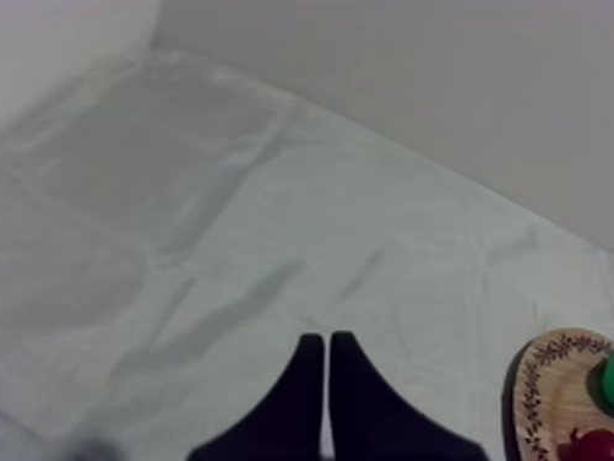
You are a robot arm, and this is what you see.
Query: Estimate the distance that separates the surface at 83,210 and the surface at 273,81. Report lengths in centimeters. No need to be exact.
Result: 38 centimeters
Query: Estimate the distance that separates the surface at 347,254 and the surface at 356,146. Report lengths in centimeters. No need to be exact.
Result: 22 centimeters
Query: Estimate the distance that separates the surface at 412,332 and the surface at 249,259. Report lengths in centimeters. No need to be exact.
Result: 15 centimeters
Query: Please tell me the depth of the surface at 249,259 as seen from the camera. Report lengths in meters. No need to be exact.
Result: 0.41 meters
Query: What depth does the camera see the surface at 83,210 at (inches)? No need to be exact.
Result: 15 inches
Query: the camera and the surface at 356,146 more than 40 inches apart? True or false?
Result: False
